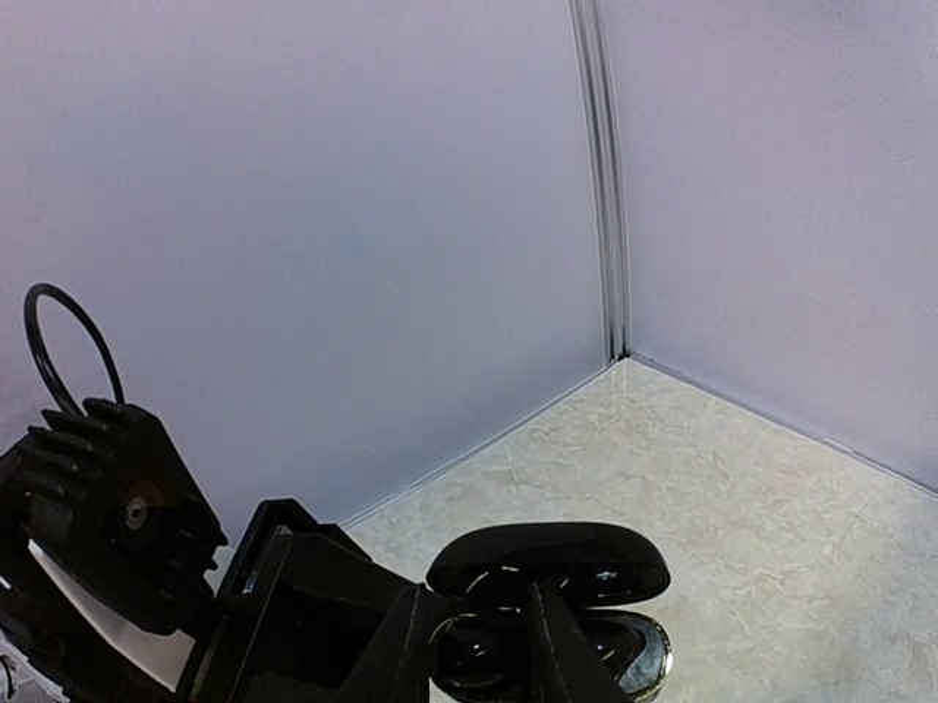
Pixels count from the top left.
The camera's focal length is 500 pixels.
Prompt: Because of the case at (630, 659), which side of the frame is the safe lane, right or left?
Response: left

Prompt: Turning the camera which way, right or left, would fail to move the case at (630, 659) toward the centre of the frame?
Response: left

